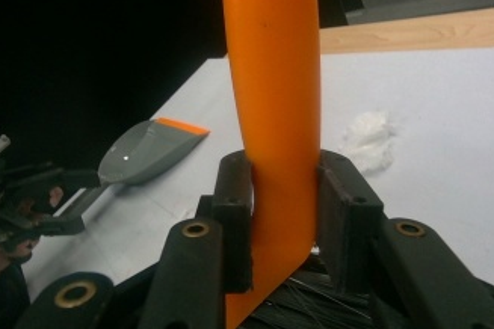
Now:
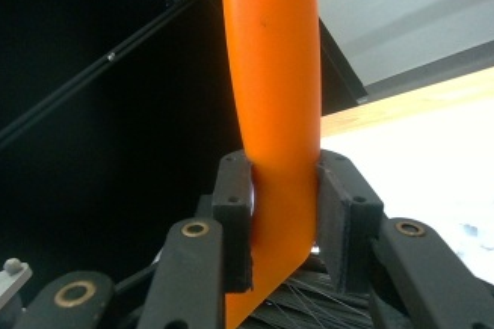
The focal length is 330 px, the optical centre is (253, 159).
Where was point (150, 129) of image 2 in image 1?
[123, 14]
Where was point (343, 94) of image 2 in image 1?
[337, 4]
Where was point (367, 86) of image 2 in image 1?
out of view
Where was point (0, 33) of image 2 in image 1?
out of view
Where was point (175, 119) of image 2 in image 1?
[151, 8]
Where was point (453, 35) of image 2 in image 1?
out of view
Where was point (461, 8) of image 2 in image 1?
out of view
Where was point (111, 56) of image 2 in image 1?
out of view
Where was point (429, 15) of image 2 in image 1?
out of view
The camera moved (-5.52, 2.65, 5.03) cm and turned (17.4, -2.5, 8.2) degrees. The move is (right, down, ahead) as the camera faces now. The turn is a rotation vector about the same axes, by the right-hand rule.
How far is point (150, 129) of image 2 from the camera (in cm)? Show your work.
Same point in image 1: (123, 14)
Lens distortion: small
Without the rotation = (123, 14) rotated by (-17.4, 2.5, -8.2) degrees = (137, 140)
Parallax in x = 137 − 150 = -13 px
Pixels from centre = 137 − 253 = -116 px
Depth = (focal length × move right − pixels from centre × move ahead) / parallax = (330 × (-5.52) − (-116) × 5.03) / (-13) = (-1821.6 − (-583.48)) / (-13) = -1238.12 / (-13) = 95.2 cm
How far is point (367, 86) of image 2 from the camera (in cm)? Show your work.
Same point in image 1: out of view, so can't triangulate
Depth by eye ≈ 186.8 cm
